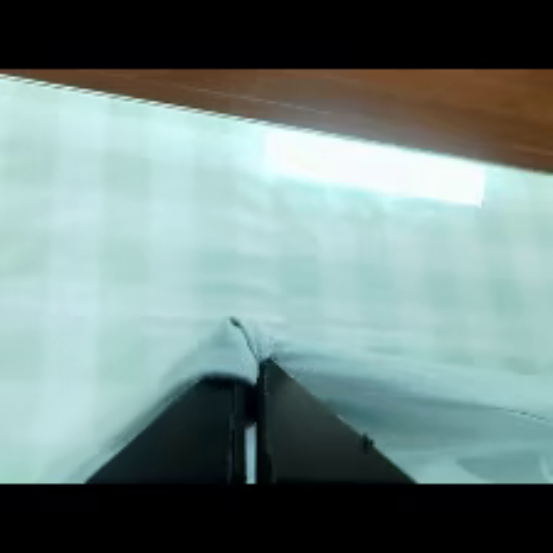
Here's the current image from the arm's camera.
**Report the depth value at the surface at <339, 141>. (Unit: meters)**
0.604 meters

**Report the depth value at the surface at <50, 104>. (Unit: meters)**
0.506 meters

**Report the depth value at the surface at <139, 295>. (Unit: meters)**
0.475 meters

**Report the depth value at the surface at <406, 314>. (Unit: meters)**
0.558 meters

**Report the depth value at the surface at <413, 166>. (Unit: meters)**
0.629 meters

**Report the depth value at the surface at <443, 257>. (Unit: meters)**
0.599 meters

